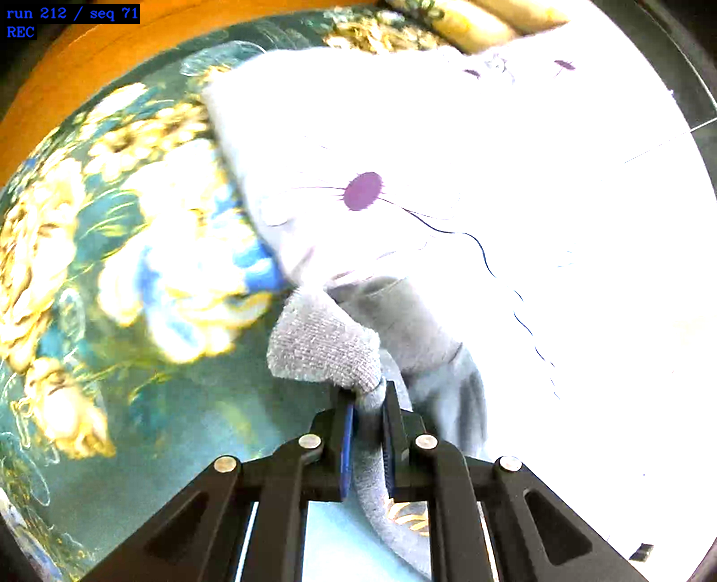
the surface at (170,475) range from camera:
13.8 centimetres
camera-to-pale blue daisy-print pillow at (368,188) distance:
16.6 centimetres
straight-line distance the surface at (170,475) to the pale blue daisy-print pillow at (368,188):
24.9 centimetres
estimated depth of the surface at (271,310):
18.8 centimetres
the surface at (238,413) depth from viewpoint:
16.8 centimetres
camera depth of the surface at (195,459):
14.9 centimetres
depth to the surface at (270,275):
19.0 centimetres
